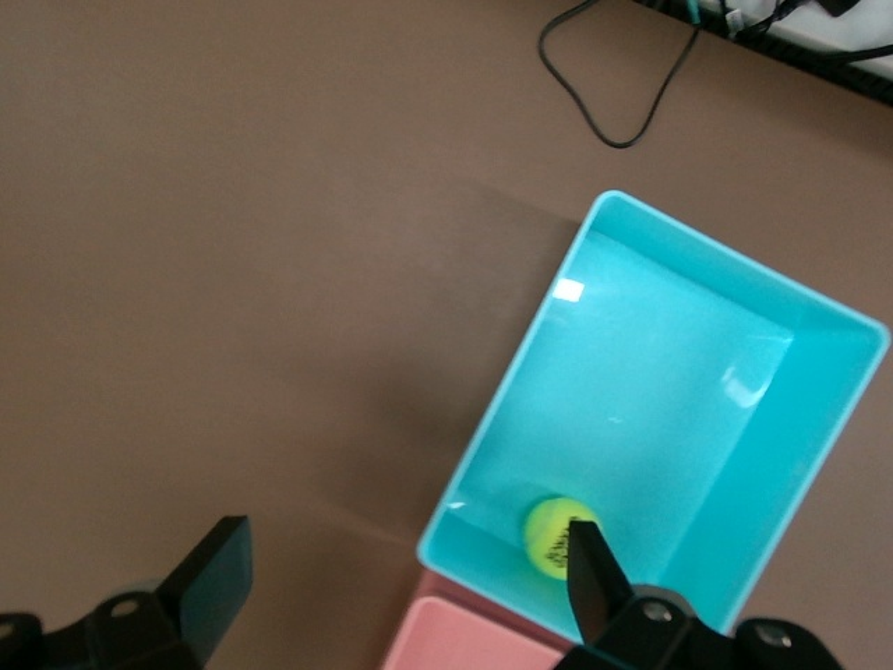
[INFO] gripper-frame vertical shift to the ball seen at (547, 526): 138 mm down
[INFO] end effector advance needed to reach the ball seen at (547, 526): 285 mm
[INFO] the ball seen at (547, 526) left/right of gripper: right
